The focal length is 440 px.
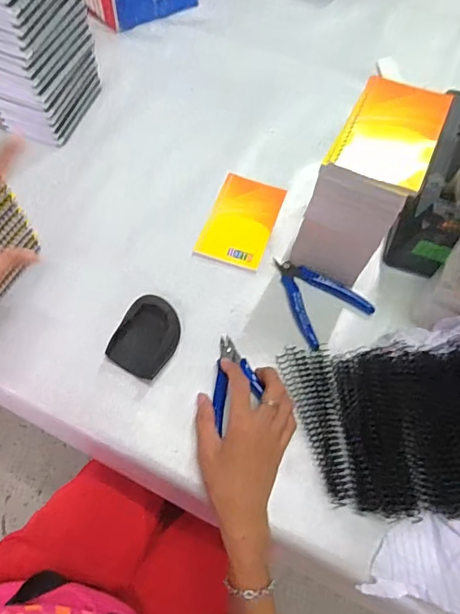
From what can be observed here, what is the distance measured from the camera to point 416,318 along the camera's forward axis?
1.756 ft

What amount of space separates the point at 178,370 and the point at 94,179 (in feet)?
0.93

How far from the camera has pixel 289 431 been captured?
433mm

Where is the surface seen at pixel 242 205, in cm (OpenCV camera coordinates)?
(0.8, -12.0, 57.8)

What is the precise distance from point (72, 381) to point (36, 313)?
93 mm

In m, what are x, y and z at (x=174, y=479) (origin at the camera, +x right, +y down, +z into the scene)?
(-0.057, 0.171, 0.413)

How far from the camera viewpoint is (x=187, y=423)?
44.0cm

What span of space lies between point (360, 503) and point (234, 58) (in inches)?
24.97

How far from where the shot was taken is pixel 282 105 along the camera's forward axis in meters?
0.68

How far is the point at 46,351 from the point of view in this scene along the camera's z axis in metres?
0.46

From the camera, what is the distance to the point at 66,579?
0.43 m

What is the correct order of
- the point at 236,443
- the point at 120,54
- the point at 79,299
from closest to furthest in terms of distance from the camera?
1. the point at 236,443
2. the point at 79,299
3. the point at 120,54

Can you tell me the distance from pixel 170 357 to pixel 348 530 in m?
0.24

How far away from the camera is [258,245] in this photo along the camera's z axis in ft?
1.81

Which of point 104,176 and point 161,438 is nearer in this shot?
point 161,438

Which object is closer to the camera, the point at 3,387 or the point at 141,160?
the point at 3,387

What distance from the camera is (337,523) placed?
1.352 ft

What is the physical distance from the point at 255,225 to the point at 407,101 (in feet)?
0.63

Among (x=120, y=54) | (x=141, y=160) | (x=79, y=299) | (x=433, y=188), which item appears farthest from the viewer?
(x=120, y=54)

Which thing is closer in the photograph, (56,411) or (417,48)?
(56,411)

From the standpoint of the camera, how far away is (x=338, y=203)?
45.8cm

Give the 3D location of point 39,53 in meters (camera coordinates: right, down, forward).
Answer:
(-0.221, -0.281, 0.509)

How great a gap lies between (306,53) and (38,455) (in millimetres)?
1065
